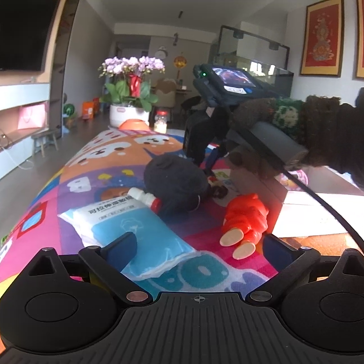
### How far is the black plush seen at x=175, y=182 to the open white box seen at x=273, y=196?
121 mm.

### how far away is pixel x=335, y=208 from the camera in this shot
230 mm.

### Using depth, how far is pixel x=75, y=134 from pixel x=145, y=208?
2909 mm.

